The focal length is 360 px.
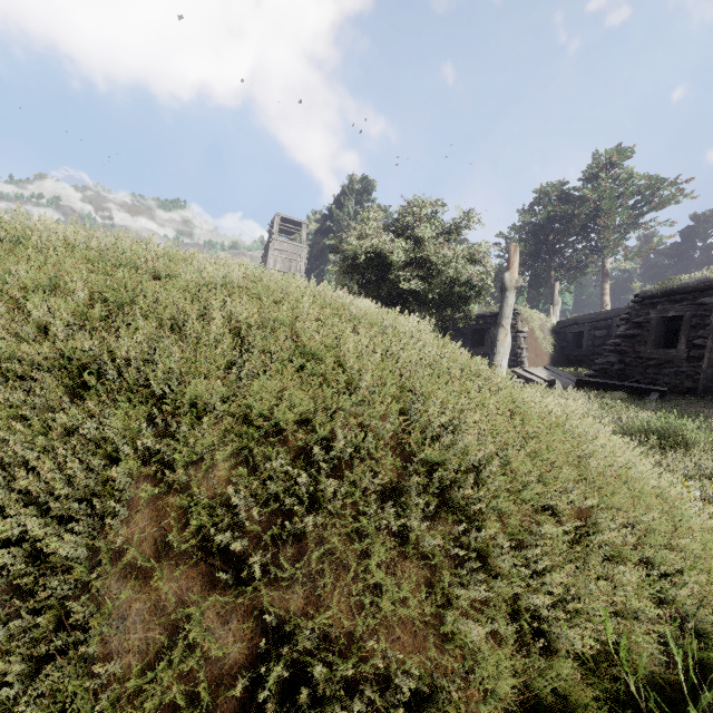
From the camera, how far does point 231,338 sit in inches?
79.1

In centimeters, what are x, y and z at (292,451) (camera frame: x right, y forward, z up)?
(-33, 185, -49)

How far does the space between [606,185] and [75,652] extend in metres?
31.3

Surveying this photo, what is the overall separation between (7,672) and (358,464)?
1473mm

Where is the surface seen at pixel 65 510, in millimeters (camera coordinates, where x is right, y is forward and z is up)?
(-1142, 1397, -605)

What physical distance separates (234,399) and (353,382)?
663mm

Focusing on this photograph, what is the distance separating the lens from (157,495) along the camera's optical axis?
62.3 inches

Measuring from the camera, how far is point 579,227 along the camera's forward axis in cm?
2475

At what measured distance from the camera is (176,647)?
4.45 feet

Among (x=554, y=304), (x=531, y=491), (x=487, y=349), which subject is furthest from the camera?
(x=554, y=304)

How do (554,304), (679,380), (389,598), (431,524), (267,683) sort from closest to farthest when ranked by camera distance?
(267,683), (389,598), (431,524), (679,380), (554,304)

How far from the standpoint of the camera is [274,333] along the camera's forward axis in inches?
85.7

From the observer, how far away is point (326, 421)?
6.38ft

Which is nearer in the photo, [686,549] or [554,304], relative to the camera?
[686,549]

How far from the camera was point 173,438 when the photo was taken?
1.77 metres

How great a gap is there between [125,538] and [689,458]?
5673mm

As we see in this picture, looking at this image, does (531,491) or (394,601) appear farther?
(531,491)

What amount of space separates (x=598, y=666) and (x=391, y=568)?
0.91 meters

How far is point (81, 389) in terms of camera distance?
1857mm

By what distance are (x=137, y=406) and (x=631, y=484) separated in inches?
114

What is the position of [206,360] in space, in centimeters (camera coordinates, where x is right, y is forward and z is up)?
(-84, 201, -2)

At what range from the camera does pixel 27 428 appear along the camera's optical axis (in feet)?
5.34
